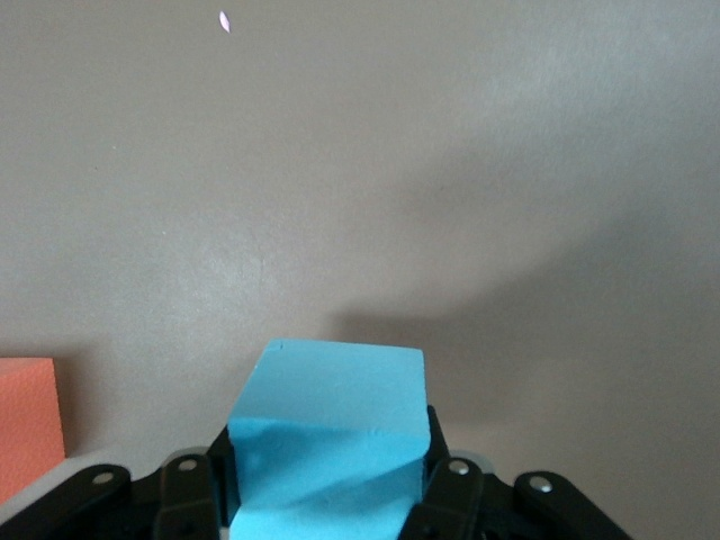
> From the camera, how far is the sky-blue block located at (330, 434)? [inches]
5.1 inches
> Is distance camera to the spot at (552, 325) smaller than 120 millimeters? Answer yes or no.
no
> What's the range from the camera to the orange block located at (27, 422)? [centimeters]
21.9 centimeters
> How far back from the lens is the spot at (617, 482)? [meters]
0.223 meters
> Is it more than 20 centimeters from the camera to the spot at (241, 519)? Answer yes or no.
no
